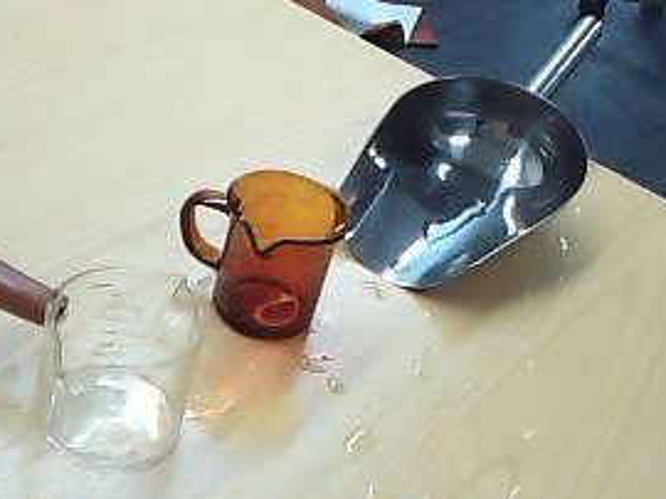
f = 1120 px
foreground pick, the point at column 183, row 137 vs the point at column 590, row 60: The point at column 183, row 137
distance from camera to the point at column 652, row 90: 262cm
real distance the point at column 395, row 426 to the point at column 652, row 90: 228cm
